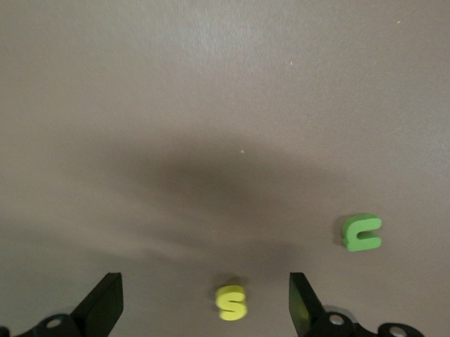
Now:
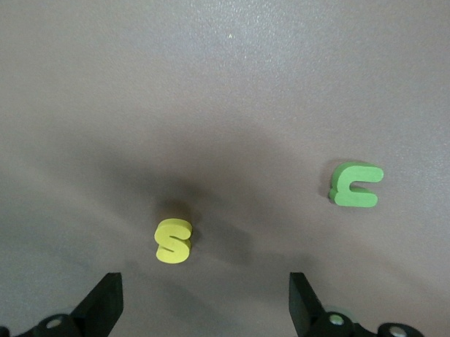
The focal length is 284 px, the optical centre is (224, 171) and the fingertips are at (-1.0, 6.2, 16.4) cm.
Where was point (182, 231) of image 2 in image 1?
[238, 295]
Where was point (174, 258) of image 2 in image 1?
[235, 316]
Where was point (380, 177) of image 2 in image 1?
[379, 225]
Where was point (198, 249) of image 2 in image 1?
[251, 304]
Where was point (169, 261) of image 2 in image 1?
[232, 319]
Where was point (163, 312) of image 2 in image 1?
out of view
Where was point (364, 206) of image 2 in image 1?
[372, 248]
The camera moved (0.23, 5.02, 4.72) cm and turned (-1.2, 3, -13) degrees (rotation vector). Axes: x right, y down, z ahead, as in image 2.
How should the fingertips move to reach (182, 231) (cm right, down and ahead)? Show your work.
Same point in image 1: (238, 295)
Lens distortion: small
Corrected for the turn = (238, 295) rotated by (1.2, -3, 13) degrees = (196, 286)
Shift in y = 286 − 231 = 55 px
Pixels from centre = 286 − 171 = 115 px
Depth = (focal length × move down − pixels from centre × move ahead) / shift = (284 × 5.02 − 115 × 4.72) / 55 = (1425.68 − 542.8) / 55 = 882.88 / 55 = 16.1 cm
Right of the camera = (x − centre x) × depth / focal length = (182 − 224) × 16.1 / 284 = -2.4 cm
Down from the camera = (y − centre y) × depth / focal length = (231 − 171) × 16.1 / 284 = 3.4 cm
From the fingertips = (right, down, depth) − fingertips = (-2.4, 3.4, 16.1) − (-1.0, 6.2, 16.4) = (-1.4, -2.8, -0.3) cm
Between the fingers? no
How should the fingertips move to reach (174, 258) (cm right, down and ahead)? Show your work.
Same point in image 1: (235, 316)
Lens distortion: small
Corrected for the turn = (235, 316) rotated by (1.2, -3, 13) degrees = (188, 306)
Shift in y = 306 − 258 = 48 px
Pixels from centre = 306 − 171 = 135 px
Depth = (focal length × move down − pixels from centre × move ahead) / shift = (284 × 5.02 − 135 × 4.72) / 48 = (1425.68 − 637.2) / 48 = 788.48 / 48 = 16.4 cm
Right of the camera = (x − centre x) × depth / focal length = (174 − 224) × 16.4 / 284 = -2.9 cm
Down from the camera = (y − centre y) × depth / focal length = (258 − 171) × 16.4 / 284 = 5.0 cm
From the fingertips = (right, down, depth) − fingertips = (-2.9, 5.0, 16.4) − (-1.0, 6.2, 16.4) = (-1.9, -1.2, 0.0) cm
Between the fingers? maybe
